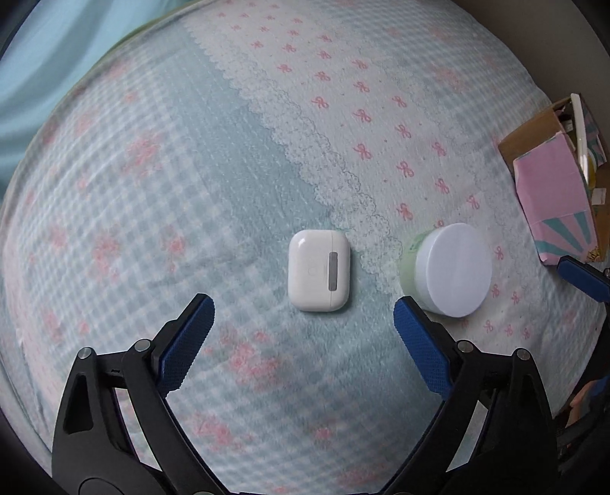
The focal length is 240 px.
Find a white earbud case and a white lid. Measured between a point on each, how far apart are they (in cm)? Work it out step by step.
White earbud case: at (318, 271), depth ≈ 15.8 cm
White lid: at (453, 269), depth ≈ 13.9 cm
Gap across the image ≈ 9.4 cm
Depth gap = 15.8 − 13.9 = 1.9 cm
Straight-line distance = √(gap across the image² + depth gap²) = √(9.4² + 1.9²) = 9.6 cm
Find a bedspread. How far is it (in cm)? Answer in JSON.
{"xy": [152, 190], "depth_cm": 17.6}
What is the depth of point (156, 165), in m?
0.18
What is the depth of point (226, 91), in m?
0.19
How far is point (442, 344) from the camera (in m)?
0.07
